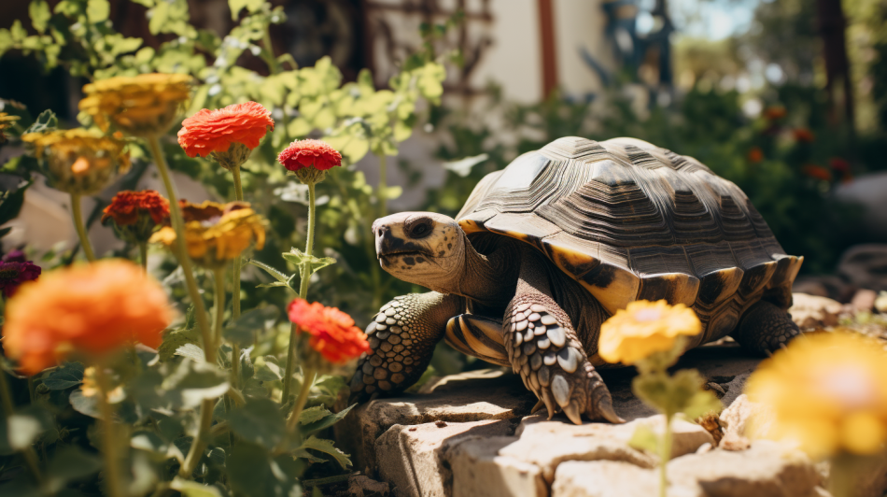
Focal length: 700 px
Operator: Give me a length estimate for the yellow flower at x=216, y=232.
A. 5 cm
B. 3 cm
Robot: A. 5 cm
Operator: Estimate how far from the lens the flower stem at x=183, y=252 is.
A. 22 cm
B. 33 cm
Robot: B. 33 cm
